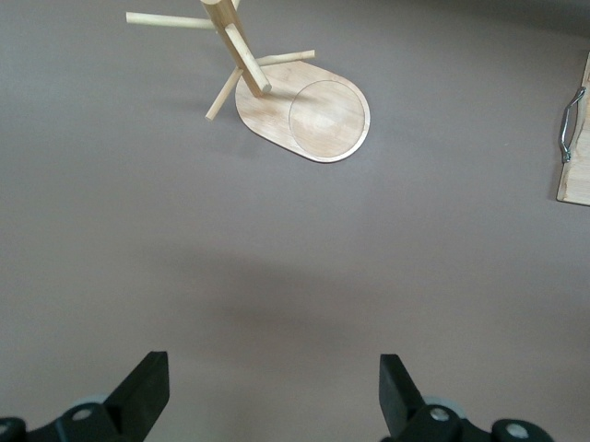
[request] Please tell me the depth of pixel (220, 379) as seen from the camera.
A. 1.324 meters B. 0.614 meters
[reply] B.
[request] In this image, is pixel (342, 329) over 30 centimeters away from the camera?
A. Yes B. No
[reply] A.
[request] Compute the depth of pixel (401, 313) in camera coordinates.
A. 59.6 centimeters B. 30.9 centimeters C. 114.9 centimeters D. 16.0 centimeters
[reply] A.
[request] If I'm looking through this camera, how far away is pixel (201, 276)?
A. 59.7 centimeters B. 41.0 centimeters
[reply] A.
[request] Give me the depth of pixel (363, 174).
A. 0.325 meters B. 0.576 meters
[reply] B.
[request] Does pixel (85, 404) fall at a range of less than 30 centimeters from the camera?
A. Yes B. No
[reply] A.
